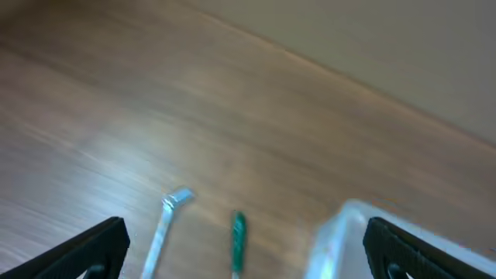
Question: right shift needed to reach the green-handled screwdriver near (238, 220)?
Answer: no

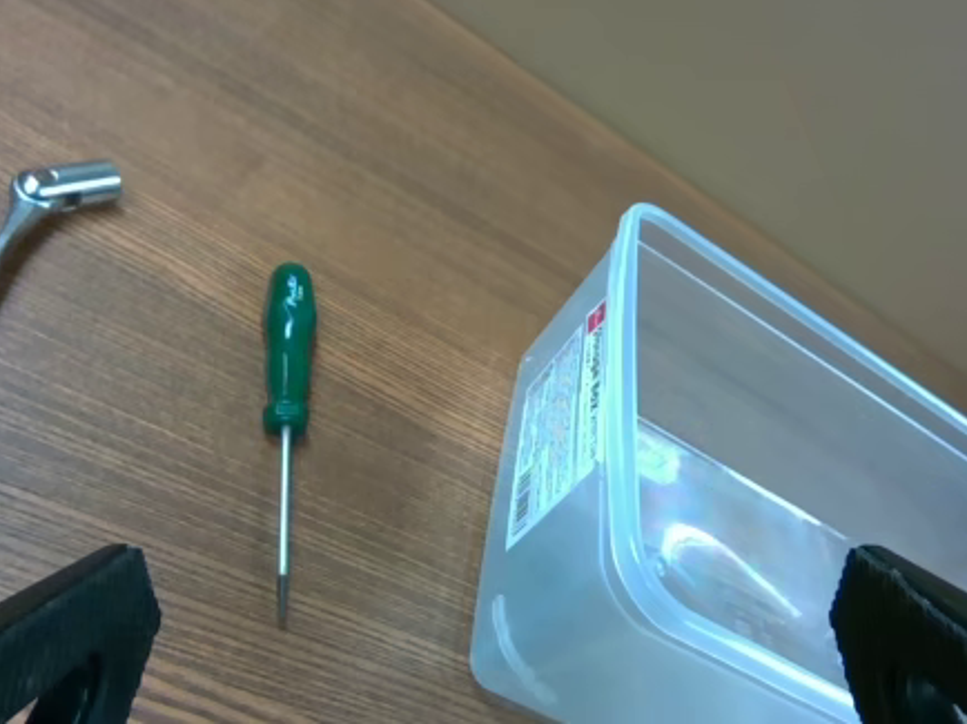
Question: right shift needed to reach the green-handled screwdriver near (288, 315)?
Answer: no

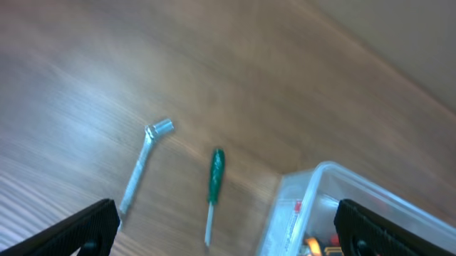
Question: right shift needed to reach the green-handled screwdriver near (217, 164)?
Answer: no

